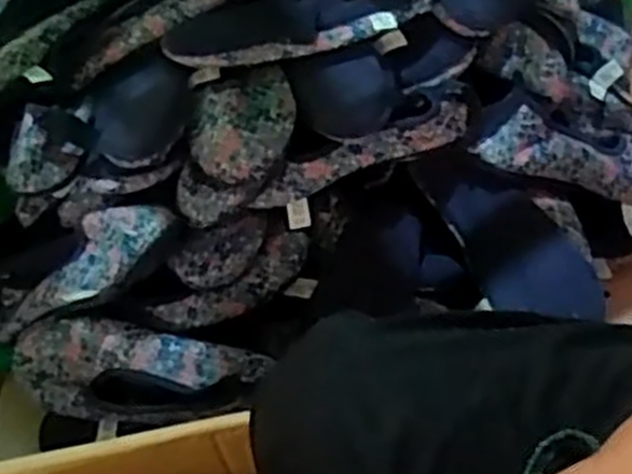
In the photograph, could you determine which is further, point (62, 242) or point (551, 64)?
point (62, 242)

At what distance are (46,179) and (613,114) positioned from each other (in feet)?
1.924

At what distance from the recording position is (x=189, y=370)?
2.639ft

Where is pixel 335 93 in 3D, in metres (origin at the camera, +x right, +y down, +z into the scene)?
(0.019, -0.131, 0.782)

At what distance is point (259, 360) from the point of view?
80.3 centimetres

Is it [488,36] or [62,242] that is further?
[62,242]

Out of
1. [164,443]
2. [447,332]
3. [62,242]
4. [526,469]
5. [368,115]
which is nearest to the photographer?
[526,469]

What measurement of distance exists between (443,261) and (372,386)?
1.285 feet

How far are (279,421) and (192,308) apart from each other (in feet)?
1.117

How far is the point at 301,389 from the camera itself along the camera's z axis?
50.1 centimetres

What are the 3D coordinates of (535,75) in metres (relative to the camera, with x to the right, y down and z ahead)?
(0.211, -0.155, 0.813)

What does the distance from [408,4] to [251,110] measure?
0.585 feet

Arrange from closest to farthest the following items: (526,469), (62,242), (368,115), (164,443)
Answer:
(526,469), (164,443), (368,115), (62,242)

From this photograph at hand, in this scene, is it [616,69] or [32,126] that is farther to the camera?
[616,69]

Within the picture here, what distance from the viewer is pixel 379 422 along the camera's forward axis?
0.481 m

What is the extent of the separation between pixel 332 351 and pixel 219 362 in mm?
314

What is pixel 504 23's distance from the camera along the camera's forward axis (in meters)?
0.809

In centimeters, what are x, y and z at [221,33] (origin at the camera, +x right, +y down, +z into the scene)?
(-8.6, -18.7, 79.1)

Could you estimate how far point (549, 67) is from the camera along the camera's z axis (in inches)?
31.90

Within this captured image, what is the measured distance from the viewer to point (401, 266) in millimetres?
847

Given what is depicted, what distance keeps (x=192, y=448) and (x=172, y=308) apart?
242 mm

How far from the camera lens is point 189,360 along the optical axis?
31.76 inches

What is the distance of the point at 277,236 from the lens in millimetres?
824
